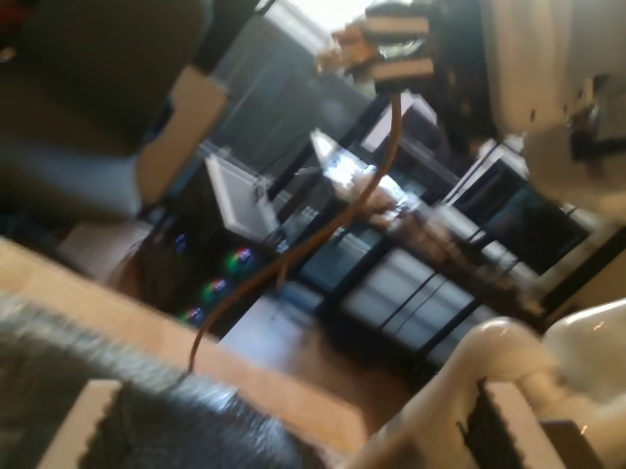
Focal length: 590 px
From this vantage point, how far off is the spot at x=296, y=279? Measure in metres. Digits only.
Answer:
3.07
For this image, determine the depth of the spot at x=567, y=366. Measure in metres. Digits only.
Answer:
0.60
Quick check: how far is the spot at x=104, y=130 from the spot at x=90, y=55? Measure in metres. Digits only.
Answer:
0.21
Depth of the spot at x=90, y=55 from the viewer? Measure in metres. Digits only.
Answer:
1.57
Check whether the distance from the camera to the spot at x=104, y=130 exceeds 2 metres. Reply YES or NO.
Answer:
NO
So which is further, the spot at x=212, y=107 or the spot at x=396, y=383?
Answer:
spot at x=396, y=383
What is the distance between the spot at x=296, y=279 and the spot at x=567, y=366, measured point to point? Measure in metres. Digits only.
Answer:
2.49
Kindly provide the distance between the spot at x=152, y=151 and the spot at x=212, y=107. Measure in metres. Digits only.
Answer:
0.29
